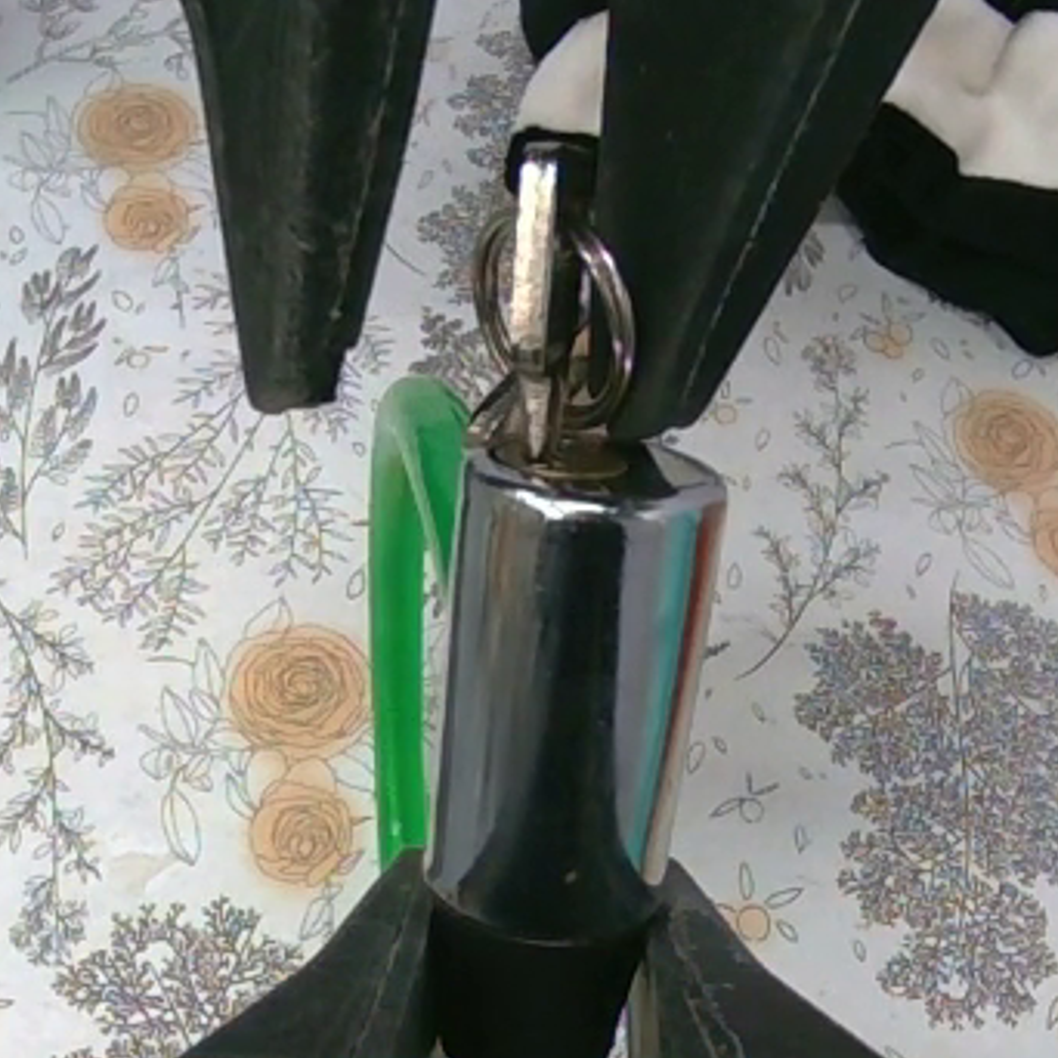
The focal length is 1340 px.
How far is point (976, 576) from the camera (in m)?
0.401
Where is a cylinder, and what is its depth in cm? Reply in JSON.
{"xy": [586, 552], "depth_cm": 10.0}
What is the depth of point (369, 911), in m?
0.123
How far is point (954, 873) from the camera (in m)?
0.360
